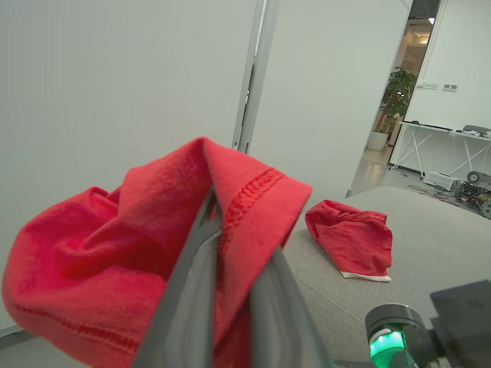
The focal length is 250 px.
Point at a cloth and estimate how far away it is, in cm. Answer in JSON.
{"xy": [349, 230], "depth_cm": 48.7}
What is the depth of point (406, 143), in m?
3.661
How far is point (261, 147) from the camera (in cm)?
87.5
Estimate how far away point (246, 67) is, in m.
0.713
